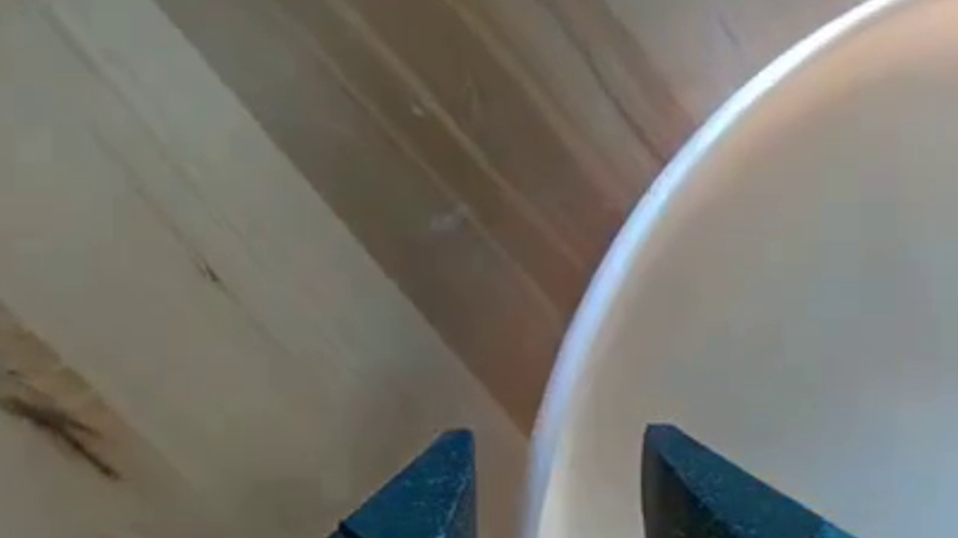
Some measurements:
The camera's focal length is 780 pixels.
What forward advance puts the fingertips level with the off-white plate near <915, 301>?
A) 5.8 cm
B) 3.5 cm
Answer: B
What would it take, sideways and vertically, for the arm to point at the off-white plate near <915, 301>?
A) 6.5 cm to the right, 1.2 cm up
B) 6.5 cm to the left, 1.2 cm up
Answer: A
